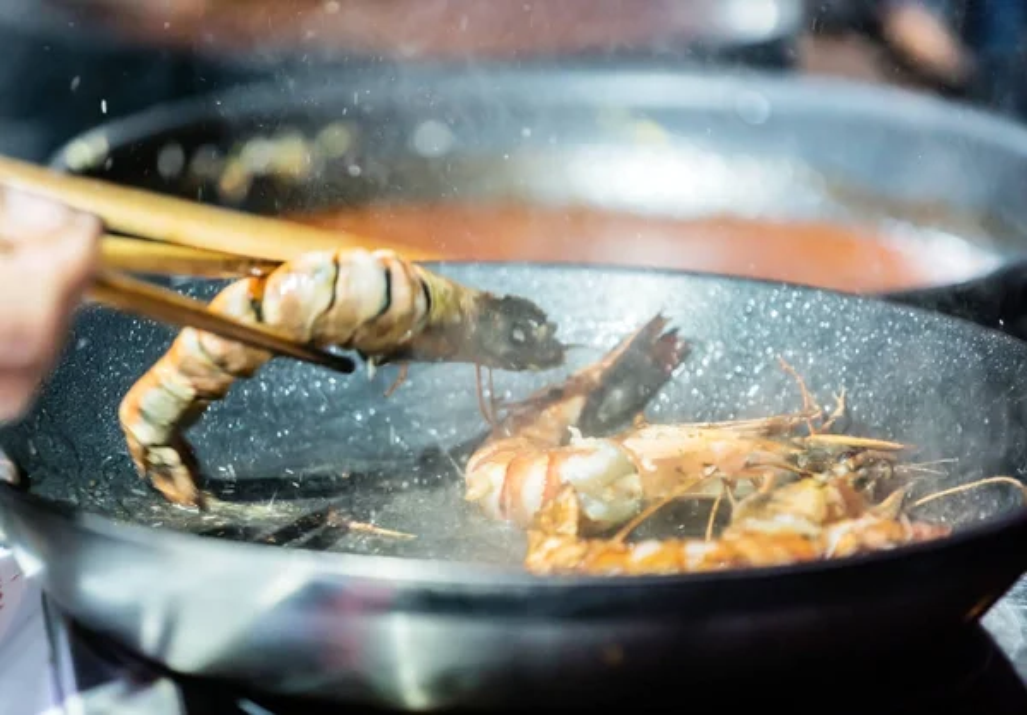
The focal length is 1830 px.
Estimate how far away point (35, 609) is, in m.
0.494
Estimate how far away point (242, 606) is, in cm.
41.1
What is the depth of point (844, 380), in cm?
59.0
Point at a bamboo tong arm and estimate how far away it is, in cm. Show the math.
Location: (202, 317)
Opposite edges: (93, 283), (353, 368)
Size in pixels = sqrt((353 - 93)**2 + (368 - 283)**2) = 274 px
Real size ~ 6.8 cm
Depth = focal length * real size / size in pixels = 1830 * 6.8 / 274 = 45.4 cm
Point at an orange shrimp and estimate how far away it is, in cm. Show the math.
Location: (324, 319)
Opposite edges: (122, 401), (529, 301)
Size in pixels = sqrt((529 - 122)**2 + (401 - 301)**2) = 419 px
Real size ~ 12.1 cm
Depth = focal length * real size / size in pixels = 1830 * 12.1 / 419 = 52.8 cm
